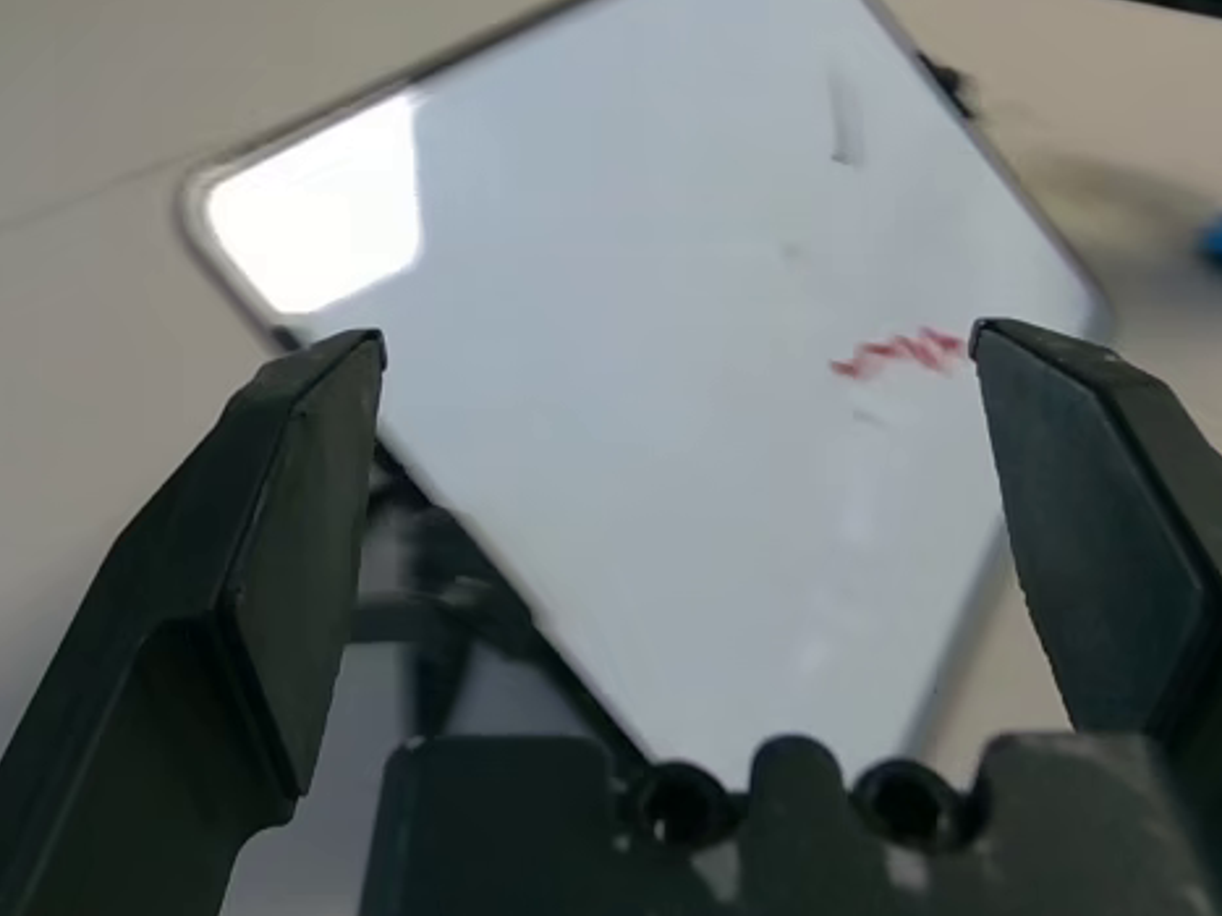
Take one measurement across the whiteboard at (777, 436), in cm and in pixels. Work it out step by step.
Physical size ≈ 19.9 cm
Opposite edges: (482, 49), (947, 659)
Apparent size = √((947 - 482)² + (659 - 49)²) = 767 px
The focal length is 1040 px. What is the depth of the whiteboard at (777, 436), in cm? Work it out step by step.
Distance from the camera = focal length · physical size / apparent size = 1040 · 19.9 / 767 = 27.0 cm
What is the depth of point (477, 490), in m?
0.210
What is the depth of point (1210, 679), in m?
0.075
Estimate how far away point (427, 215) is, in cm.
23.4
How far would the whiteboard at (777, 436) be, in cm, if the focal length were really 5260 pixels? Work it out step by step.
Distance from the camera = focal length · physical size / apparent size = 5260 · 19.9 / 767 = 136.5 cm
